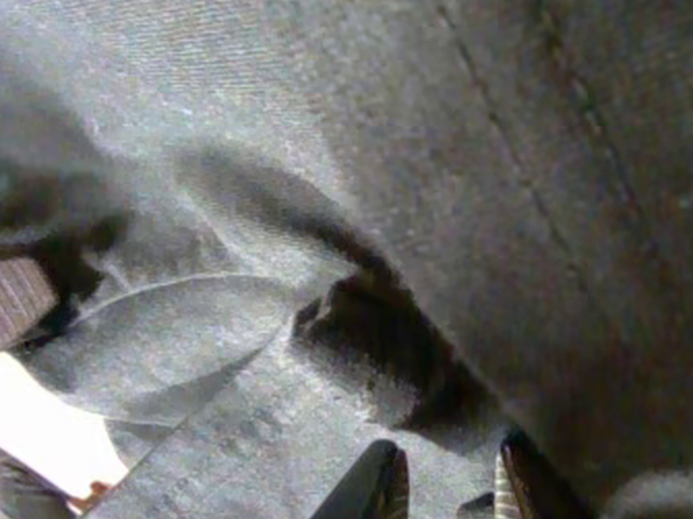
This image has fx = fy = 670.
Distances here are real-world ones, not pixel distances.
distance from point (x=663, y=435) to point (x=609, y=304) - 0.022 m.
measured depth of point (x=468, y=470) - 0.123 m.
straight-line distance point (x=571, y=17) to point (x=468, y=470) - 0.085 m.
point (x=663, y=435) depth (from camera) - 0.089 m.
point (x=377, y=340)-point (x=617, y=325) closer to camera - Point (x=617, y=325).
point (x=571, y=17) depth from viewpoint - 0.067 m.
